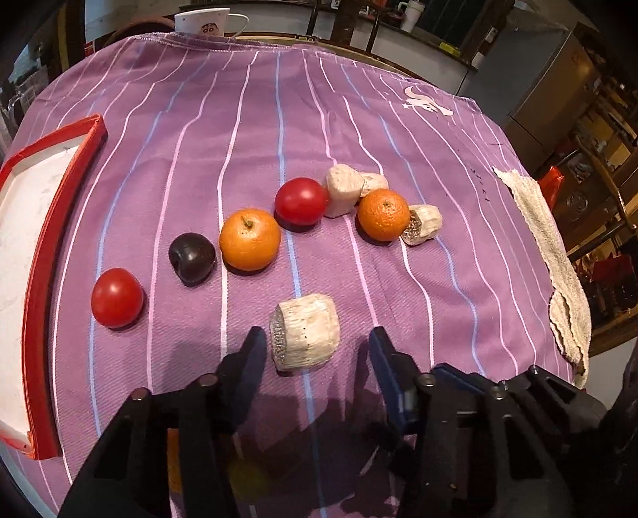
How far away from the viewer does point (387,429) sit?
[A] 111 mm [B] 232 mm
A

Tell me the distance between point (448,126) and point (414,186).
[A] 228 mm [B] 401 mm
A

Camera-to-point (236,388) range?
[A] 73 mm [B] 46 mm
A

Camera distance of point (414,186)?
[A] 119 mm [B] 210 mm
B

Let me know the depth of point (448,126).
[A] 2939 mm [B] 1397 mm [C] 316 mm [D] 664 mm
C

